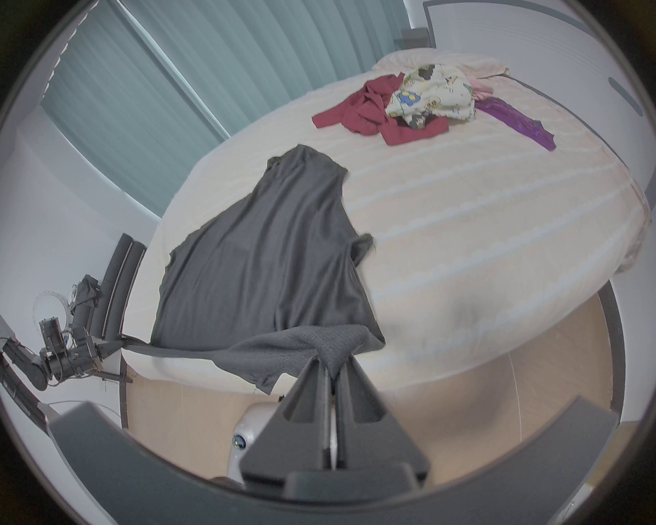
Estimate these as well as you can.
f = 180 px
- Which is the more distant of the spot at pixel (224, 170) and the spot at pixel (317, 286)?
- the spot at pixel (224, 170)
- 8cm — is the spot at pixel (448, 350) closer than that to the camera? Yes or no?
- no
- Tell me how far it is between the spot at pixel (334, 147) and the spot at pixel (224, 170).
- about 55.4cm
